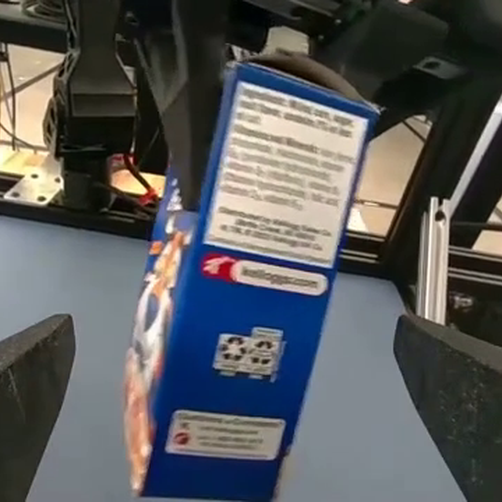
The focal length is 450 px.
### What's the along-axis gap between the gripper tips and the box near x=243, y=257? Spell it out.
One centimetre

